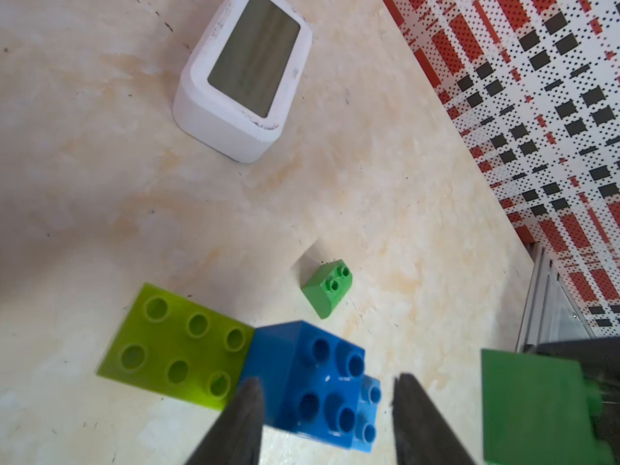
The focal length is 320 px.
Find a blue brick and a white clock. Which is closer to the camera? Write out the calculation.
Blue brick: pixel (308, 366), depth ≈ 10.9 cm
White clock: pixel (241, 75), depth ≈ 23.7 cm
Comparison: 10.9 < 23.7
Answer: blue brick
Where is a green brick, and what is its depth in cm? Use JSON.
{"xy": [177, 352], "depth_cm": 11.9}
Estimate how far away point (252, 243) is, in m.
0.26
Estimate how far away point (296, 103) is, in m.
0.33
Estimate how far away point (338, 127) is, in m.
0.35
